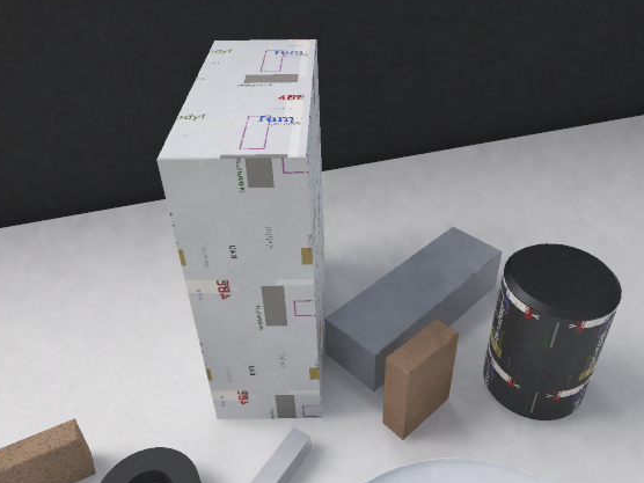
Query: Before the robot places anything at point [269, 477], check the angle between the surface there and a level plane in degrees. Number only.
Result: 0
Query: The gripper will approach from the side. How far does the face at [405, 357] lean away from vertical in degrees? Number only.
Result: 90
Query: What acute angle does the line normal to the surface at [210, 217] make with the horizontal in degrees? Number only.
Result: 0
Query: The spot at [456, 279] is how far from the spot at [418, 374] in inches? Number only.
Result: 4.9
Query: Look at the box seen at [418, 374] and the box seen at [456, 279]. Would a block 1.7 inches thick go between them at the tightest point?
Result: nope
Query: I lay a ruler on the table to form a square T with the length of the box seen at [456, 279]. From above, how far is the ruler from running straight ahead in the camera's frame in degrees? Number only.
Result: 43
